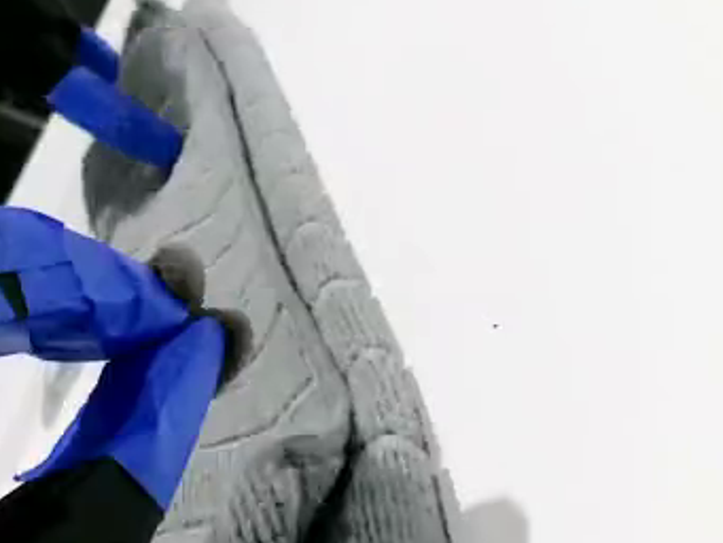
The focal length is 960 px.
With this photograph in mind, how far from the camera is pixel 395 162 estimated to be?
221 millimetres

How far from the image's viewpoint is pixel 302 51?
0.302 meters

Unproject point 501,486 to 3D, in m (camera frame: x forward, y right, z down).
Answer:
(0.156, 0.022, 0.034)

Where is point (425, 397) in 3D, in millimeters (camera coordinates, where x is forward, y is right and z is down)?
(179, 12, 23)

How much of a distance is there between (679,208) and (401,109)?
0.095 metres

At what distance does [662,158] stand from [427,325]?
5.6 centimetres

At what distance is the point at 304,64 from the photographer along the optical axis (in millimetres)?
295

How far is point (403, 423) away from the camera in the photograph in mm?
170

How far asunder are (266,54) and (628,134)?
19.3 cm

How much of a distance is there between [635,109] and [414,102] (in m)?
0.073

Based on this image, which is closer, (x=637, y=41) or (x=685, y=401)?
(x=685, y=401)

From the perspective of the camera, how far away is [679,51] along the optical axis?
0.157 m

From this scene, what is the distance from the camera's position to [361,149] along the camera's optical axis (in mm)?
239

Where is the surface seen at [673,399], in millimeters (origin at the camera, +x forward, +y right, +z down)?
(135, 42, 17)

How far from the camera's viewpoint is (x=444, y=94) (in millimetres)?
214

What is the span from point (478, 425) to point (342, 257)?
62 mm

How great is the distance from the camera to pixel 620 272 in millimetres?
151

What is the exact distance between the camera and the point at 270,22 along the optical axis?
0.341 metres

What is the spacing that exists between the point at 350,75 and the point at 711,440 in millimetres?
160

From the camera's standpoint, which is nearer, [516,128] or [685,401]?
[685,401]
